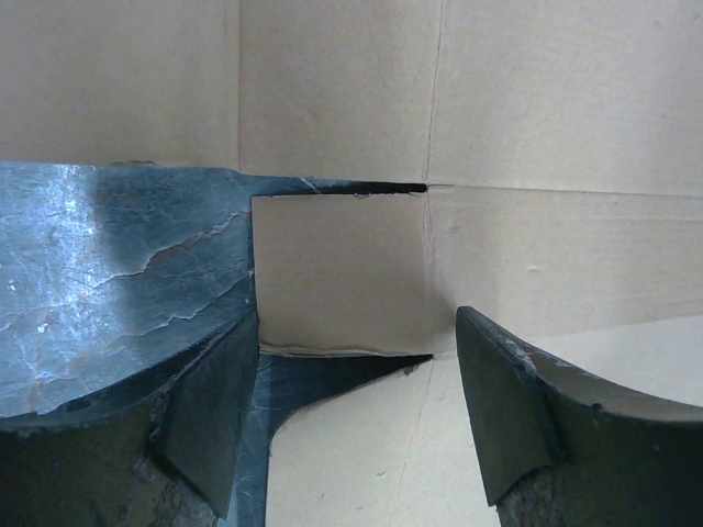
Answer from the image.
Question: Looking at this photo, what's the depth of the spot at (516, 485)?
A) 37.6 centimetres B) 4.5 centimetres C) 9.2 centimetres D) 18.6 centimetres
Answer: C

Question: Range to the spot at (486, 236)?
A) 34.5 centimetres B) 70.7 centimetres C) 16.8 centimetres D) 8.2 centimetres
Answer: C

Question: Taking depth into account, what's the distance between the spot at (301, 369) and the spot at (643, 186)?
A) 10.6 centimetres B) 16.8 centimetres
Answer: B

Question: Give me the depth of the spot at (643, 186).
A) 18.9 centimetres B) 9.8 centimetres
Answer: A

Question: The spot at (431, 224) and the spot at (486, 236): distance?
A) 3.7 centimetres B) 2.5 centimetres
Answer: B

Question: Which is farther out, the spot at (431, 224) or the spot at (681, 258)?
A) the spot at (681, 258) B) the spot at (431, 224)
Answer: A

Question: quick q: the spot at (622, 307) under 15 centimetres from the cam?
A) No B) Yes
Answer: A

